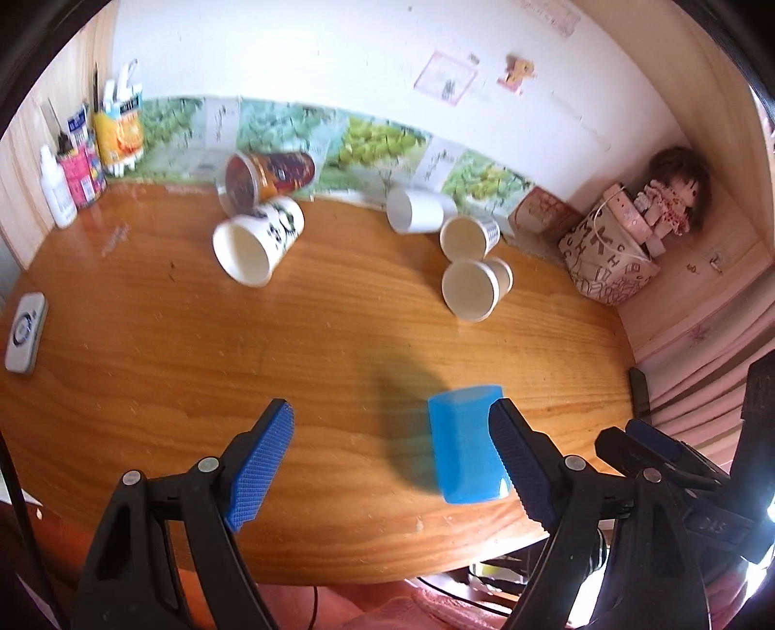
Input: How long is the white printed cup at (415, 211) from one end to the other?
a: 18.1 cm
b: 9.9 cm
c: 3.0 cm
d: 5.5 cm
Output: b
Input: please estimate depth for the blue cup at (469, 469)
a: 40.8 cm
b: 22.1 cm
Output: b
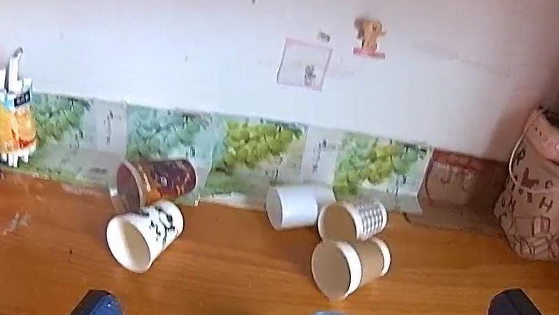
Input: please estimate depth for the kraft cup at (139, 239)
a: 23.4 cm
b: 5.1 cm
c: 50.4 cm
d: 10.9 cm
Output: c
